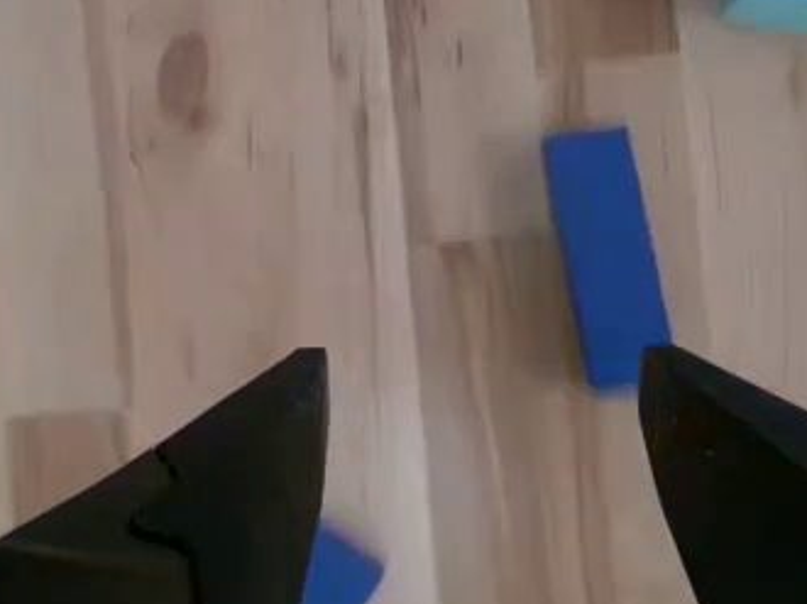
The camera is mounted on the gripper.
Question: After rotating the image 180 degrees, is the blue block at (x=590, y=169) on the left or right of the blue-purple block at (x=346, y=570)?
Answer: left

Question: To keep the blue block at (x=590, y=169) in view, which half of the photo should you cover, the right or left?
Answer: left

